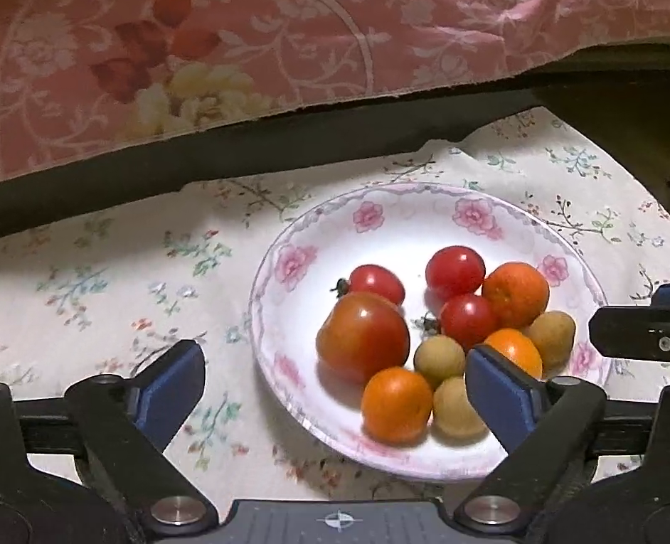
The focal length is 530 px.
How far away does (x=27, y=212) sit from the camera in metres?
0.315

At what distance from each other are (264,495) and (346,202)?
170mm

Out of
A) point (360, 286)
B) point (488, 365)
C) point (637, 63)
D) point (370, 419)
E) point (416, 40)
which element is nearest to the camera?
point (488, 365)

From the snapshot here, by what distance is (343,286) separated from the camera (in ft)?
0.936

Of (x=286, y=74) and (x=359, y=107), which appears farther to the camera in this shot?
(x=359, y=107)

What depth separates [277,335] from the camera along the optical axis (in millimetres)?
254

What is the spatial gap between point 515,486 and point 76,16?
0.317 m

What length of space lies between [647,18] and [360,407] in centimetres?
42.5

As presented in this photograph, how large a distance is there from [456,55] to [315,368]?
239mm

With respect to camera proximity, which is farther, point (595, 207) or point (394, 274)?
point (595, 207)

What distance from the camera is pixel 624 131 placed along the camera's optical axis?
0.480m

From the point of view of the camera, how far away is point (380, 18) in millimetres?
323

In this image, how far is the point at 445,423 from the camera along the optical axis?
0.743ft

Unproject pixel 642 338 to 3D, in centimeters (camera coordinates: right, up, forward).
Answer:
(10.8, -2.5, 16.5)

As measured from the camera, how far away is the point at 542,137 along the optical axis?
404mm

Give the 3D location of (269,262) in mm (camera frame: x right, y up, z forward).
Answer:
(-34, 5, 275)

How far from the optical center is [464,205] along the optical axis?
1.038 ft

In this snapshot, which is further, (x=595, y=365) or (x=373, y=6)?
(x=373, y=6)

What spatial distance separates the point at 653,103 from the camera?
477 mm

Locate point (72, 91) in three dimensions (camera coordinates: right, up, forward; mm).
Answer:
(-159, 106, 279)

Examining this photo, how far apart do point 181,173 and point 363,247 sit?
13.5 centimetres

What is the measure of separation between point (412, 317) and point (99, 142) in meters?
0.215

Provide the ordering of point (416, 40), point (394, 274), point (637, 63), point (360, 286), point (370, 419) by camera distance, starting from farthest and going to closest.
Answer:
point (637, 63)
point (416, 40)
point (394, 274)
point (360, 286)
point (370, 419)
